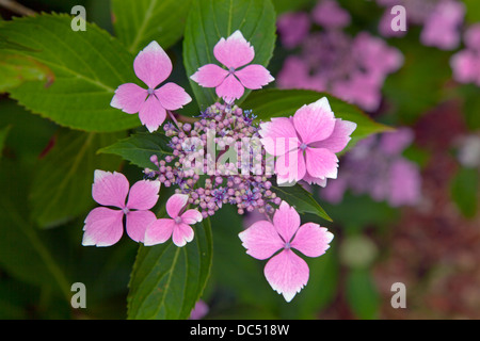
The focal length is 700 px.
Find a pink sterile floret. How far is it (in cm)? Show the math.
Pixel: (285, 243)
Opposite edges: (281, 204), (293, 296)
Apparent size = √((293 - 281)² + (296 - 204)²) = 93 px
Actual size ≈ 3.3 cm
Distance from the camera = focal length × actual size / apparent size = 700 × 3.3 / 93 = 24.8 cm
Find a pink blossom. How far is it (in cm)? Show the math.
Pixel: (379, 172)
Opposite edges: (321, 190), (413, 162)
Apparent size = √((413 - 321)² + (190 - 162)²) = 96 px
Actual size ≈ 6.5 cm
Distance from the camera = focal length × actual size / apparent size = 700 × 6.5 / 96 = 47.4 cm
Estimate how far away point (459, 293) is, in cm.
59.0
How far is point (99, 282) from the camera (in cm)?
41.9
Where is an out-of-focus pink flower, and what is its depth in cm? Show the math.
Pixel: (342, 66)
Opposite edges: (283, 66), (399, 67)
Apparent size = √((399 - 283)² + (67 - 66)²) = 116 px
Actual size ≈ 7.0 cm
Distance from the camera = focal length × actual size / apparent size = 700 × 7.0 / 116 = 42.2 cm
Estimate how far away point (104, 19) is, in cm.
37.7
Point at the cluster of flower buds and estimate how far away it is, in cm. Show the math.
Pixel: (218, 162)
Opposite edges: (163, 128), (280, 199)
Apparent size = √((280 - 163)² + (199 - 128)²) = 137 px
Actual size ≈ 4.7 cm
Distance from the camera = focal length × actual size / apparent size = 700 × 4.7 / 137 = 24.0 cm
